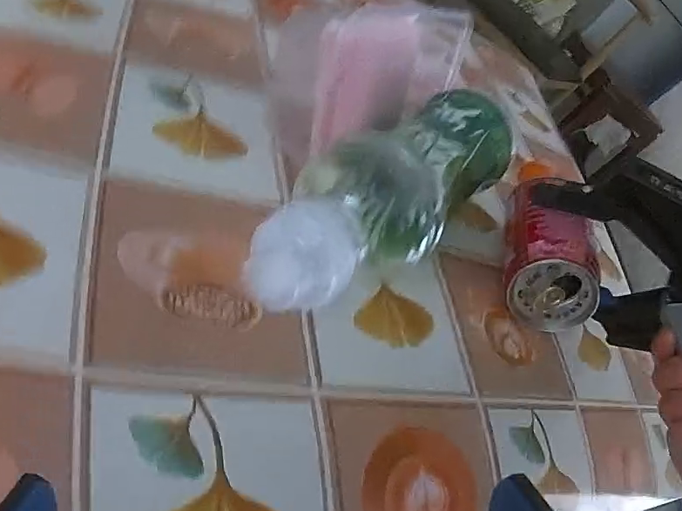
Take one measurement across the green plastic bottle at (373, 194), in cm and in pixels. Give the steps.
Actual size ≈ 6.1 cm
Edge pixels: (346, 139), (407, 262)
Size in the image = √((407 − 346)² + (262 − 139)²) = 137 px
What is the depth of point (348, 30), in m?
0.223
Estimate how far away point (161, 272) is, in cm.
21.9
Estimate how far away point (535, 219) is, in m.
0.288
